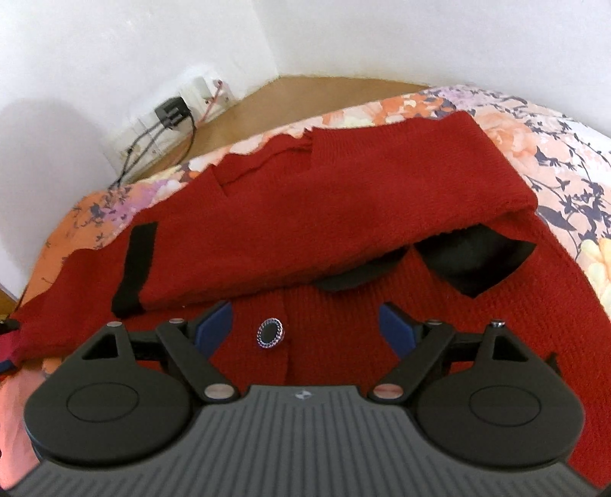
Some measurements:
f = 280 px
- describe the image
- A dark gripper reaches over a partly folded red garment with black patches and a round button, lying on a floral cloth near a white wall with plugged-in cables.
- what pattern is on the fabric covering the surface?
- It has a floral print with orange and peach flowers and dark leafy sprigs on a pale background.
- What's the range from the camera to the point at pixel (474, 260) (mm)?
- 162 mm.
- Range to the red cardigan at pixel (344, 199) (mm)?
- 227 mm.
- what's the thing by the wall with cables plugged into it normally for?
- It's a power outlet strip, used to supply electricity to plugged-in devices.
